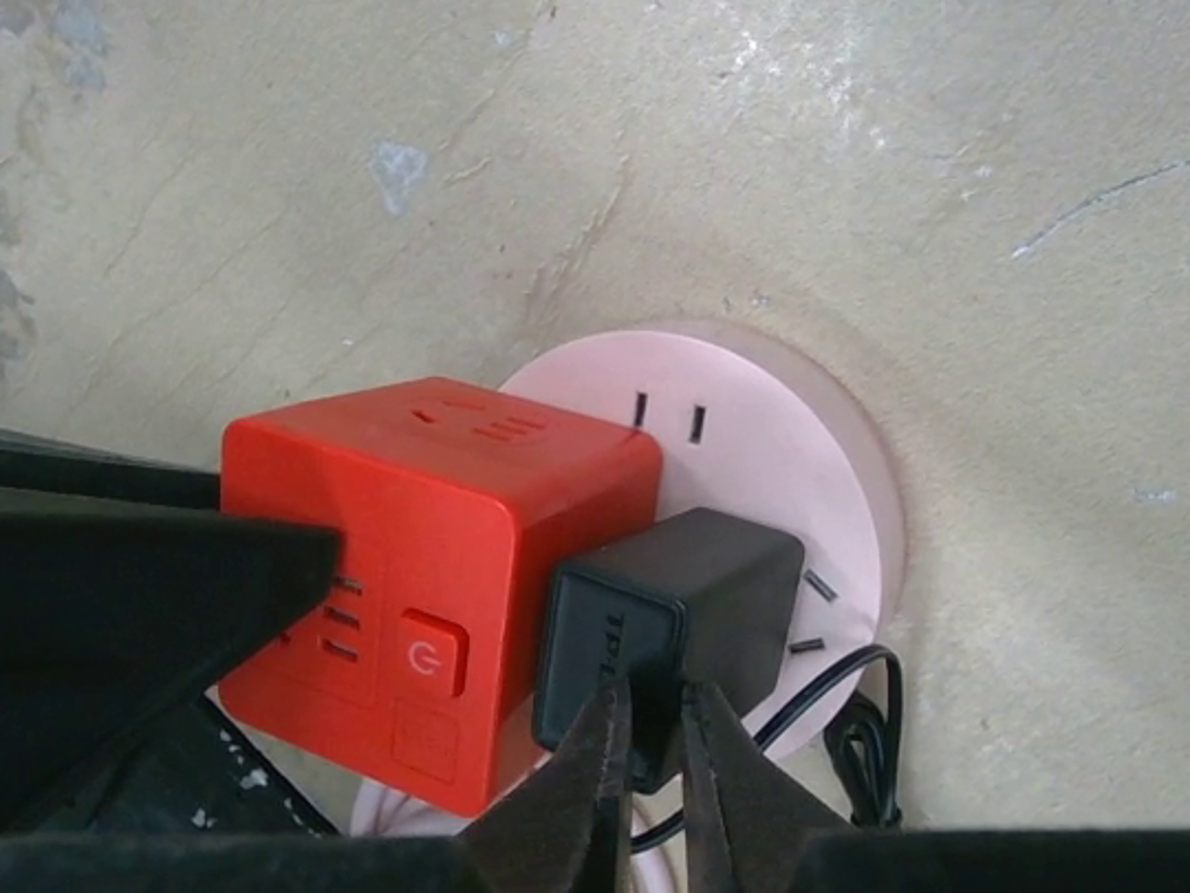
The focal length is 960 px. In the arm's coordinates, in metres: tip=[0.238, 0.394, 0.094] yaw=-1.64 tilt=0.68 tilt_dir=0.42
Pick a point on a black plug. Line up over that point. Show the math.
Black plug: pixel (673, 600)
Going straight down, the gripper lands at: (792, 570)
Error right in the image ≈ 0.002 m
Error up in the image ≈ 0.016 m, after correcting for the viewing angle (in raw pixels, the point is below the landing spot)
Image right, in the arm's axes = (cos(yaw), sin(yaw)) = (cos(-1.64), sin(-1.64)) = (-0.069, -0.998)
Image up, in the arm's axes = (-sin(yaw), cos(yaw)) = (0.998, -0.069)
Move = error right × image right + error up × image up = 0.002 × (-0.069, -0.998) + 0.016 × (0.998, -0.069) = (0.016, -0.003) m
New position = tip + move = (0.238, 0.394) + (0.016, -0.003) = (0.254, 0.391) m
Length of the move = √(0.016² + (-0.003)²) = 0.016 m
Lined up already (within 0.02 m)? 0.016 < 0.02, so yes
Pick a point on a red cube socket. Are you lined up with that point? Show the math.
Red cube socket: pixel (472, 483)
Going straight down, the gripper lands at: (792, 570)
Error right in the image ≈ -0.029 m
Error up in the image ≈ 0.032 m
Image right, in the arm's axes = (cos(yaw), sin(yaw)) = (cos(-1.64), sin(-1.64)) = (-0.069, -0.998)
Image up, in the arm's axes = (-sin(yaw), cos(yaw)) = (0.998, -0.069)
Move = error right × image right + error up × image up = -0.029 × (-0.069, -0.998) + 0.032 × (0.998, -0.069) = (0.034, 0.027) m
New position = tip + move = (0.238, 0.394) + (0.034, 0.027) = (0.272, 0.421) m
Length of the move = √(0.034² + 0.027²) = 0.043 m
Lined up (within 0.02 m)? 0.043 ≥ 0.02, so no
